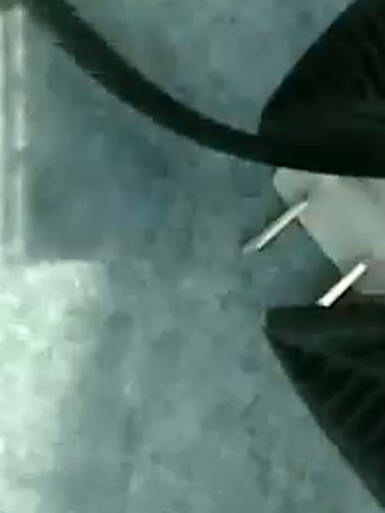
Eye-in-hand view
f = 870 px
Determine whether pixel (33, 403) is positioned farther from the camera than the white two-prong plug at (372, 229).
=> No
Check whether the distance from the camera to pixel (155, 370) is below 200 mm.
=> Yes
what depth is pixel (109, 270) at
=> 134 mm
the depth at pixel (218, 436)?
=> 142 mm
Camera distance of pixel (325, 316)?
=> 124 mm
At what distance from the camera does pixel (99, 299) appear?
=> 134 mm
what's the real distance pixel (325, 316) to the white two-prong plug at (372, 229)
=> 36 mm
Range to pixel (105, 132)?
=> 134 mm
